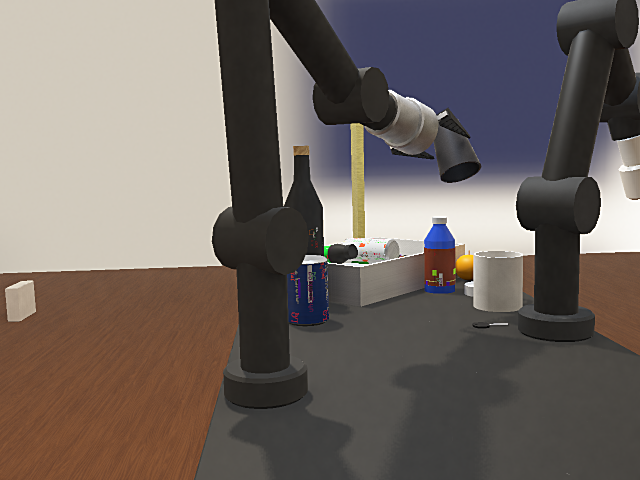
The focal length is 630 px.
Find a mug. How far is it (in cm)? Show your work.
Location: (498, 281)
Opposite edges: (474, 281), (522, 281)
Apparent size = 522 - 474 = 48 px
Real size ≈ 8.2 cm
Distance = focal length × real size / apparent size = 630 × 8.2 / 48 = 107.6 cm
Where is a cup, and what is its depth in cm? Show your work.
Location: (454, 154)
Opposite edges: (436, 154), (471, 147)
Apparent size = √((471 - 436)² + (154 - 147)²) = 36 px
Real size ≈ 5.9 cm
Distance = focal length × real size / apparent size = 630 × 5.9 / 36 = 103.2 cm
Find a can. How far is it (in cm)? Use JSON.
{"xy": [374, 249], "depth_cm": 140.0}
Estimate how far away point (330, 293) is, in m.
1.230
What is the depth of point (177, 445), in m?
2.091
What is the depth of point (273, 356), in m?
0.715
